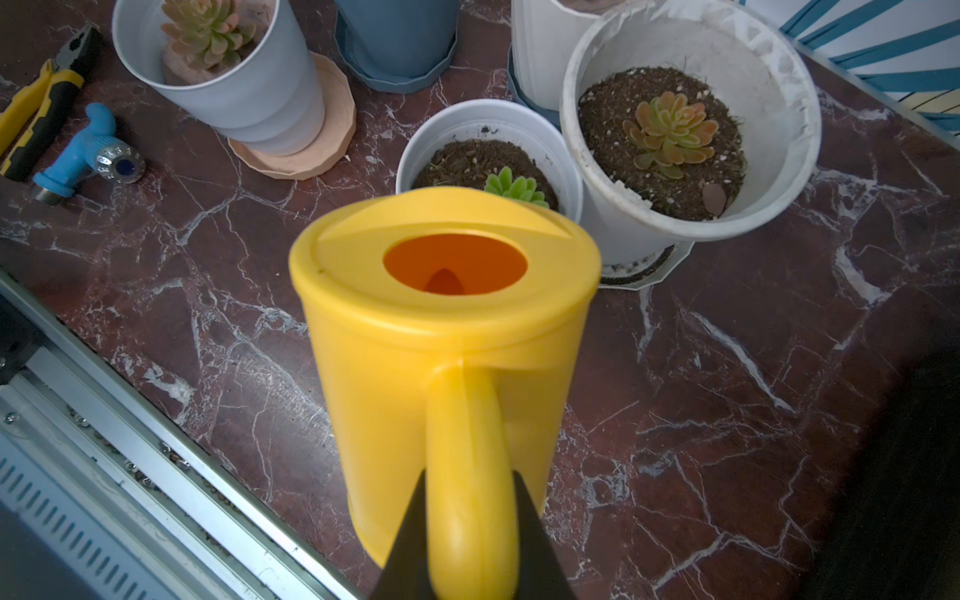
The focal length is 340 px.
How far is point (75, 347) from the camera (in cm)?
33.0
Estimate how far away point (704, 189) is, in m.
0.251
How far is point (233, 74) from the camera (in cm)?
24.3
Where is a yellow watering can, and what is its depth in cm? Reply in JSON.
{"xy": [415, 386], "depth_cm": 7.7}
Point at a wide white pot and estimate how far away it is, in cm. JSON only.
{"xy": [475, 119], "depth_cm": 25.9}
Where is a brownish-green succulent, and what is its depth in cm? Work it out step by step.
Pixel: (671, 132)
Edge pixels: (646, 101), (690, 163)
Size in pixels = √((690 − 646)² + (163 − 101)²) = 76 px
Physical size ≈ 5.6 cm
Depth = focal length × physical size / size in pixels = 340 × 5.6 / 76 = 25.1 cm
